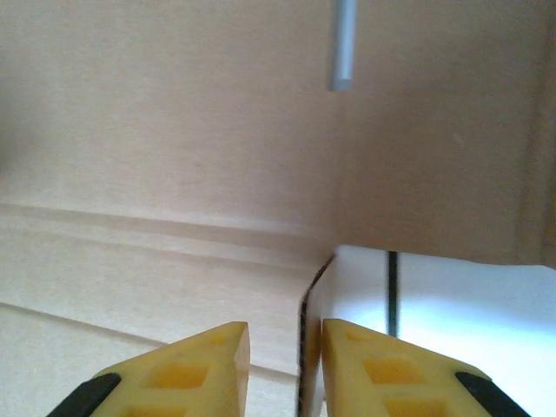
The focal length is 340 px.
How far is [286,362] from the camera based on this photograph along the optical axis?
12.5cm

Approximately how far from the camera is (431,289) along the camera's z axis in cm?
10.8

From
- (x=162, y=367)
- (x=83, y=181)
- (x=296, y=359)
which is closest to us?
(x=162, y=367)

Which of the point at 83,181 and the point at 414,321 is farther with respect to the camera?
the point at 83,181

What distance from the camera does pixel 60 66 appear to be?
152 millimetres

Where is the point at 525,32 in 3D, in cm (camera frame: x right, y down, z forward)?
(6.9, -5.0, 9.5)

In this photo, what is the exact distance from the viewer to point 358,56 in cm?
11.1

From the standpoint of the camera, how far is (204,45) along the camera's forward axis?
0.128 meters

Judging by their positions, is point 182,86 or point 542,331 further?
point 182,86

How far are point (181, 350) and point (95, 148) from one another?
0.111m

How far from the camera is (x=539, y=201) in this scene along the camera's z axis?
0.317 ft

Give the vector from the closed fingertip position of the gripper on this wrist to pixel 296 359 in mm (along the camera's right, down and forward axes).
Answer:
(5, 19, 32)

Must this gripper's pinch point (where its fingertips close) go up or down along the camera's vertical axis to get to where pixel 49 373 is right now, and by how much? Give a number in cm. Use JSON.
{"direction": "down", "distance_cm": 4.5}

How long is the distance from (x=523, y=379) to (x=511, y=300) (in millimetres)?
24

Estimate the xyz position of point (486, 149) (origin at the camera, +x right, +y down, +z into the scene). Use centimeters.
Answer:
(6.2, -1.8, 10.1)

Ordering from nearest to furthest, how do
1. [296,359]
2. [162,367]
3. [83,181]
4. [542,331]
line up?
[162,367], [542,331], [296,359], [83,181]

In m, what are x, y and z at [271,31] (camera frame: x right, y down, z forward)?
(-0.002, -0.063, 0.119)

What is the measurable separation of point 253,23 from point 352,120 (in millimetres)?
50

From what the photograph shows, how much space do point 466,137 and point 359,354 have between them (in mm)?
72

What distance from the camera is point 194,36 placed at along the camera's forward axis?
0.129 meters

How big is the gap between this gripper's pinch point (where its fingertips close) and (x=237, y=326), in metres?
0.015

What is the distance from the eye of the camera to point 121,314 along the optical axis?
5.87 inches

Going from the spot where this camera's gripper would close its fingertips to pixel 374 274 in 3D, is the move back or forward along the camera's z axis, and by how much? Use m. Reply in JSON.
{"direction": "forward", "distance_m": 0.021}

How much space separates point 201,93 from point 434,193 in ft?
0.295

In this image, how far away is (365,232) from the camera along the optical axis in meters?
0.113

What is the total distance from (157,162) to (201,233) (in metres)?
0.034
